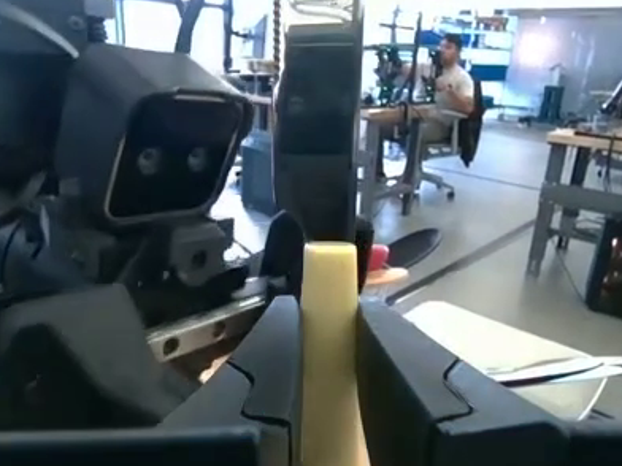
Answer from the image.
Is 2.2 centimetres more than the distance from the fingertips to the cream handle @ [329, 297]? yes
